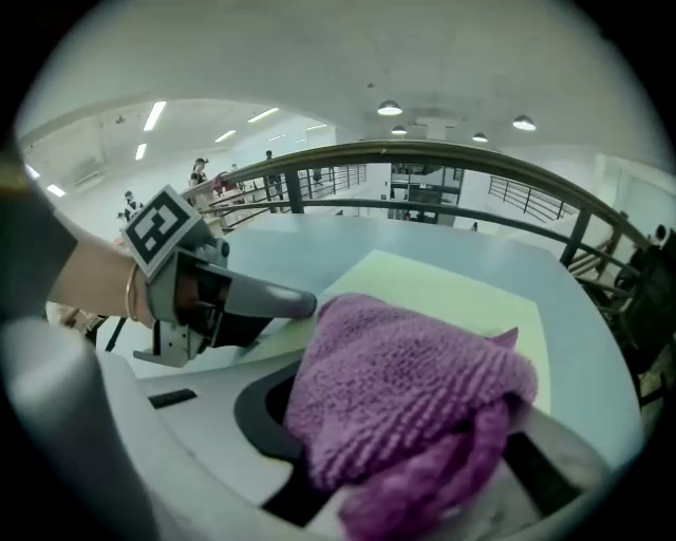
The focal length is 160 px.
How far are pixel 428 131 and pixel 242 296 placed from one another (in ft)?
23.947

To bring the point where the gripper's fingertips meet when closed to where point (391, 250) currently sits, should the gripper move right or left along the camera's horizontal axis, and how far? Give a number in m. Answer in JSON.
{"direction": "right", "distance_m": 0.136}

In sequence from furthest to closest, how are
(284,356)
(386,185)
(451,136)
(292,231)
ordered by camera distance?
(386,185)
(451,136)
(292,231)
(284,356)

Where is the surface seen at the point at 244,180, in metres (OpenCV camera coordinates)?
(-0.563, -0.533, 0.822)

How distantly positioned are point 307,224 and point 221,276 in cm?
48.0

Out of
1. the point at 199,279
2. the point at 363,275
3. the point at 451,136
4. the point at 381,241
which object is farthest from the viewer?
the point at 451,136

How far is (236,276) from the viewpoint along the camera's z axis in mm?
116

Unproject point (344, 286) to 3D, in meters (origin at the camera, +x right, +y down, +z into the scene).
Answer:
(0.009, 0.023, 0.183)

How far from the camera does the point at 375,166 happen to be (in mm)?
6051

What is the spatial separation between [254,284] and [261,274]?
22.5 centimetres

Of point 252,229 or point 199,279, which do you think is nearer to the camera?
point 199,279

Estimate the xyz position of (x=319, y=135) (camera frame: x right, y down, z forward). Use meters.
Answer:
(-0.581, -4.410, 4.431)

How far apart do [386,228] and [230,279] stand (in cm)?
45.7

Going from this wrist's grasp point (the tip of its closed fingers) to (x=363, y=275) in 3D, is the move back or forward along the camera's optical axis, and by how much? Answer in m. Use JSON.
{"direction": "forward", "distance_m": 0.093}

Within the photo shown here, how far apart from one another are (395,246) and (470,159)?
0.448 metres

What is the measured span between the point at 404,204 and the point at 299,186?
51.0cm

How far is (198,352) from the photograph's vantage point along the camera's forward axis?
11.2 cm

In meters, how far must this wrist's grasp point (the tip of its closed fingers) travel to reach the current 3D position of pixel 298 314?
0.046

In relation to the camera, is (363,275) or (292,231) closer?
(363,275)

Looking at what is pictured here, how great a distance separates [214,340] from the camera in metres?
0.129

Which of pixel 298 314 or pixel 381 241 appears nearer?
pixel 298 314

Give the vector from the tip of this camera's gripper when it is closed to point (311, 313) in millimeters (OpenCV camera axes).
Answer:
(-18, -9, 42)

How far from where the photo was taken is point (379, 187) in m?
6.519

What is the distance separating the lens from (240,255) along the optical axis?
408mm

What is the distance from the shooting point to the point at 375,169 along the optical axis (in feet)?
20.125

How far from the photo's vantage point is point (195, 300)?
0.372 ft

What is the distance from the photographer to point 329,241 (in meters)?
0.430
